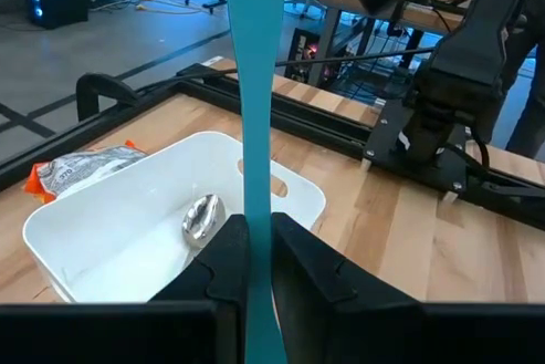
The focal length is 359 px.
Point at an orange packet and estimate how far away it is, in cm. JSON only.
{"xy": [77, 169], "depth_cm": 32.9}
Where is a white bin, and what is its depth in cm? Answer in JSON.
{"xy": [83, 241], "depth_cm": 28.6}
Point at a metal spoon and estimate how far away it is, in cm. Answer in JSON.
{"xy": [200, 219], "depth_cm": 33.8}
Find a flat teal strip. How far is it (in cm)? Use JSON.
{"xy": [258, 205], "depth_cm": 10.0}
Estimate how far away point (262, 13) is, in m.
0.096
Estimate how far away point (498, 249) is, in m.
0.384
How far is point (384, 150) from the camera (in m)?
0.471
